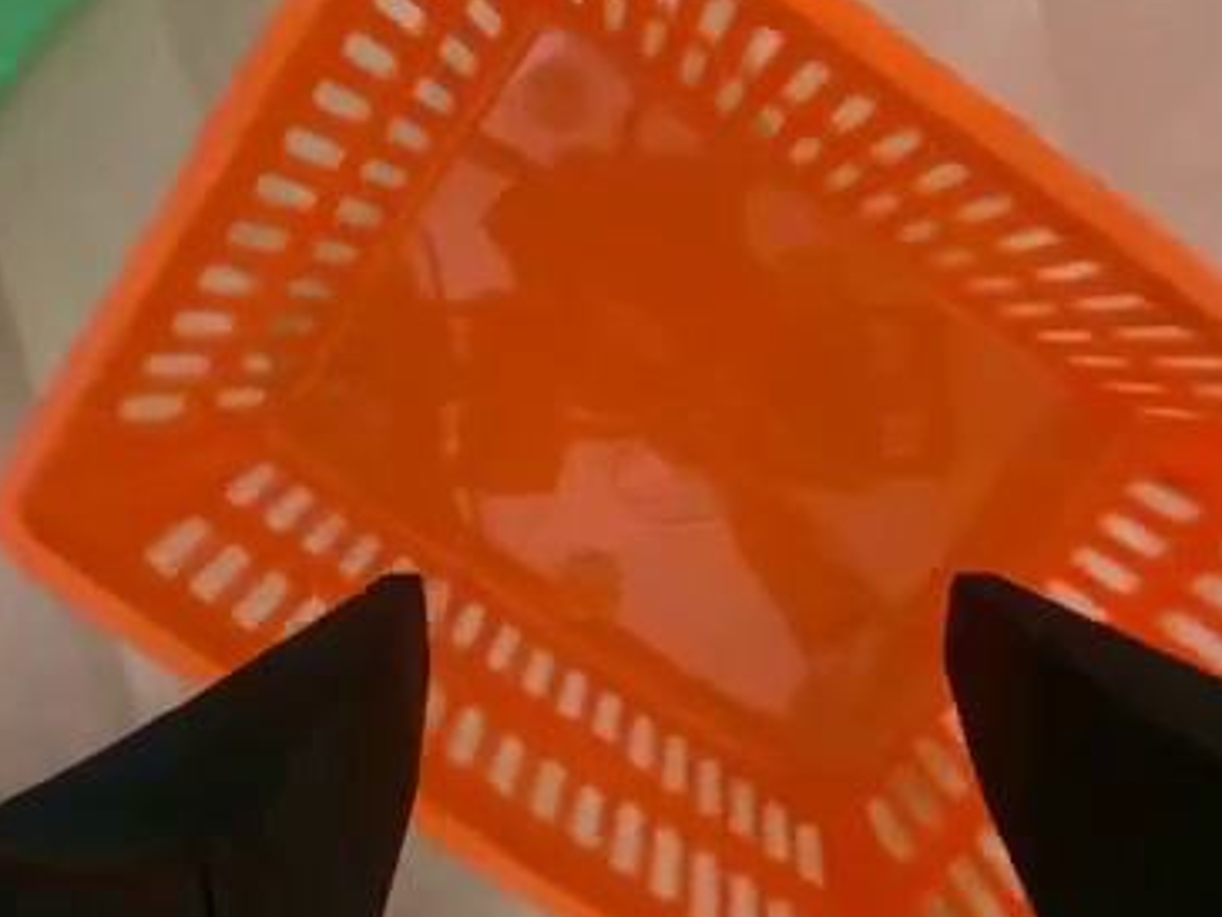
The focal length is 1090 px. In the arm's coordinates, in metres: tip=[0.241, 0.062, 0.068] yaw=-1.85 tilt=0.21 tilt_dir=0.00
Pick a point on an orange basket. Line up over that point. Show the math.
Orange basket: at (746, 421)
Where the gripper would land: (688, 465)
Gap right in the picture ≈ 0.010 m
Gap up in the picture ≈ 0.008 m
Picture right, in the arm's axes = (cos(yaw), sin(yaw)) = (cos(-1.85), sin(-1.85)) = (-0.276, -0.961)
Picture up, in the arm's axes = (-sin(yaw), cos(yaw)) = (0.961, -0.276)
Move = gap right × picture right + gap up × picture up = 0.010 × (-0.276, -0.961) + 0.008 × (0.961, -0.276) = (0.005, -0.012) m
Goal = tip + move = (0.241, 0.062) + (0.005, -0.012) = (0.246, 0.050) m
Distance to move = √(0.005² + (-0.012)²) = 0.013 m
Lined up before moving (within 0.02 m)? 0.013 < 0.02, so yes
